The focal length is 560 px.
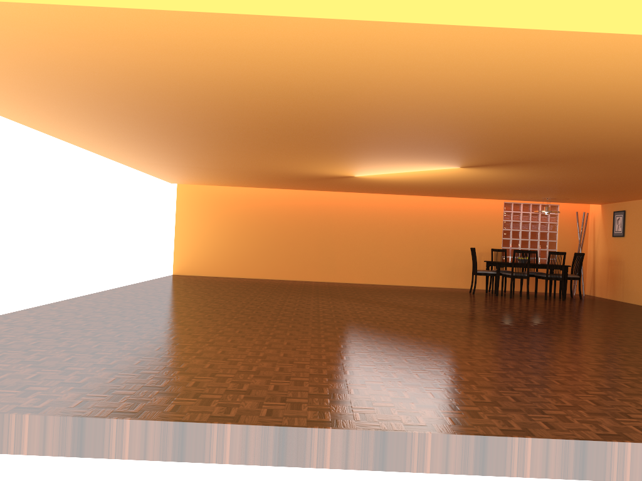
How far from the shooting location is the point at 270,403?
2.64 m

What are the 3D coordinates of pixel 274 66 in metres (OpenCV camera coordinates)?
(-0.25, -0.94, 3.00)

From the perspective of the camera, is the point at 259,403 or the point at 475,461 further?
the point at 259,403

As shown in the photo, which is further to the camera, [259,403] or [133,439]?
[259,403]

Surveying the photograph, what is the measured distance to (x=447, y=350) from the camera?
422 cm

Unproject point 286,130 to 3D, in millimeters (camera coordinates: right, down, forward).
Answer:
(-292, -941, 4754)

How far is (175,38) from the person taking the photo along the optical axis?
104 inches

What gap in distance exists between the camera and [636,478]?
233cm

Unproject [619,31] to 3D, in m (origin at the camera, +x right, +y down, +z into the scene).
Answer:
(1.25, -0.88, 2.33)

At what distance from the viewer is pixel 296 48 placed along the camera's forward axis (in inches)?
107

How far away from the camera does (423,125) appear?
430cm

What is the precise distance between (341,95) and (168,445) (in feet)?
7.50

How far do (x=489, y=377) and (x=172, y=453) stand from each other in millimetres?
1957

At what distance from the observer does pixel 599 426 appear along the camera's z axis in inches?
99.9

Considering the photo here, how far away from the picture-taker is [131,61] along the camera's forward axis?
303cm

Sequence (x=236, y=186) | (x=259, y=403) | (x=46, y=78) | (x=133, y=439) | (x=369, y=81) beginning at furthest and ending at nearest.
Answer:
(x=236, y=186)
(x=46, y=78)
(x=369, y=81)
(x=259, y=403)
(x=133, y=439)

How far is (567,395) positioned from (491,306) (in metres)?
4.68

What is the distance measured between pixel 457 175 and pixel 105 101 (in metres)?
4.60

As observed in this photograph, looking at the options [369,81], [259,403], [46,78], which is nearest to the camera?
[259,403]

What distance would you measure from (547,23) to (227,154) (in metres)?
4.44

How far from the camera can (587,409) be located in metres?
2.79

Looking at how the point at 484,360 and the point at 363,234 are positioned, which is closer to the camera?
the point at 484,360

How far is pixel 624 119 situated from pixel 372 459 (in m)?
2.95
